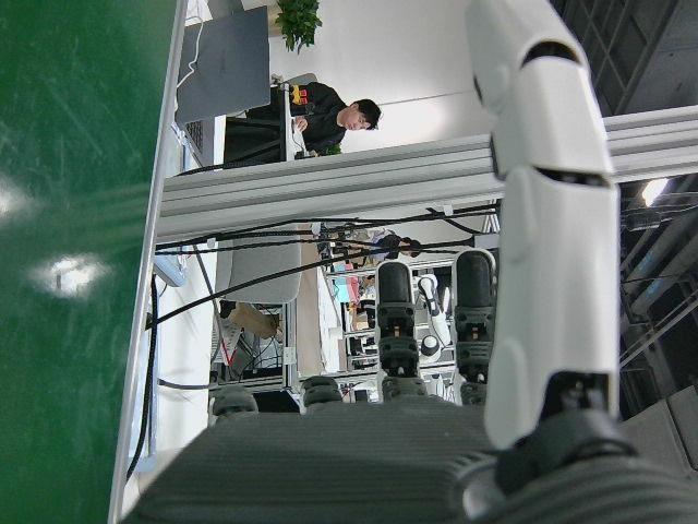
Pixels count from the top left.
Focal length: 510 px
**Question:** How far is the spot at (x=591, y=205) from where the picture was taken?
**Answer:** approx. 78 mm

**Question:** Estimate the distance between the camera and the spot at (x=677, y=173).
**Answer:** approx. 469 mm

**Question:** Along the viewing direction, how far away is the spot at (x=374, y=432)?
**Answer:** approx. 91 mm

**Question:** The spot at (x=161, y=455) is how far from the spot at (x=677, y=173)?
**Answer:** approx. 809 mm

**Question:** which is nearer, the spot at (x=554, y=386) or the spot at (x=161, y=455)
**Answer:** the spot at (x=554, y=386)

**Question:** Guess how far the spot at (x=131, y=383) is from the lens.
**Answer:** approx. 273 mm

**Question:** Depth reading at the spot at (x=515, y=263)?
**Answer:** approx. 80 mm

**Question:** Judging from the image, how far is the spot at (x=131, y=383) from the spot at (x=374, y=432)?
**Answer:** approx. 222 mm

